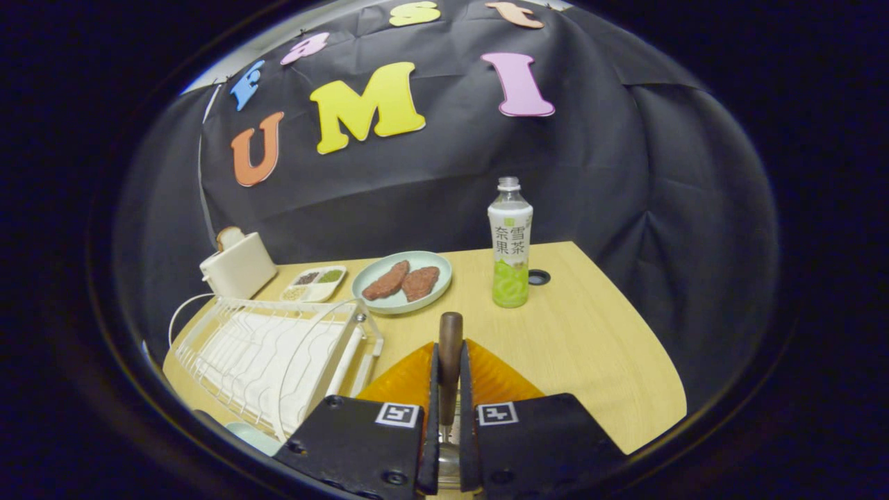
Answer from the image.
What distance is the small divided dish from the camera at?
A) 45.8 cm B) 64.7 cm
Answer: A
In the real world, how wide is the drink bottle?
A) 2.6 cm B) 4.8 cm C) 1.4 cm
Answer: B
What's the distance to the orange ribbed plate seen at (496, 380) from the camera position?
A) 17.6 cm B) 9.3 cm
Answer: B
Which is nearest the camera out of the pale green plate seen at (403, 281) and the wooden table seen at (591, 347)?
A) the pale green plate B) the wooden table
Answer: B
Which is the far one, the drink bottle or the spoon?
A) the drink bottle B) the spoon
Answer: A
